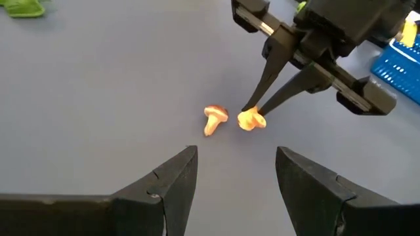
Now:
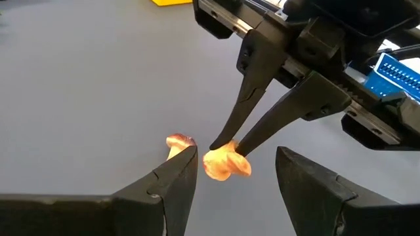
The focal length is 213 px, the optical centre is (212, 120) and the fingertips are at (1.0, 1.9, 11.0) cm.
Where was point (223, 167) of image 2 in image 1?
[250, 121]
